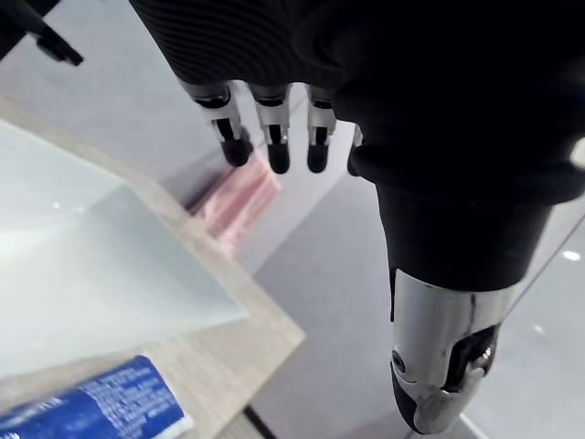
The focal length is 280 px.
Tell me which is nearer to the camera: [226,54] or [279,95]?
[226,54]

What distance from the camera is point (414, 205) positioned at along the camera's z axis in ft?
0.232

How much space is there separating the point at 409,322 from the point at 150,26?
0.121 metres

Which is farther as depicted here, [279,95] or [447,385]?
[279,95]

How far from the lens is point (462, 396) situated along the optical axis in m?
0.100

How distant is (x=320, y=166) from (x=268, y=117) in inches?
2.07

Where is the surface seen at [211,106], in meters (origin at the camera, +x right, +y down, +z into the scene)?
(-0.042, -0.057, 0.131)

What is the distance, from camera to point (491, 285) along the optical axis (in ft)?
0.250

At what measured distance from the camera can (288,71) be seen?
0.087 m

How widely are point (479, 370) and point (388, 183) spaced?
7.7 centimetres

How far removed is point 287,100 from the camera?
0.149 metres

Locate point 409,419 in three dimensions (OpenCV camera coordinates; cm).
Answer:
(4.4, 7.8, 11.3)

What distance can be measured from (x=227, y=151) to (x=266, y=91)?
0.170ft

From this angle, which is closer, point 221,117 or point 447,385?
point 447,385

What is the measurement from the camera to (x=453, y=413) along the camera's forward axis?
4.13 inches

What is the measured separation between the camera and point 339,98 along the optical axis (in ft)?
0.221

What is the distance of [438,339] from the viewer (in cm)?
9.0
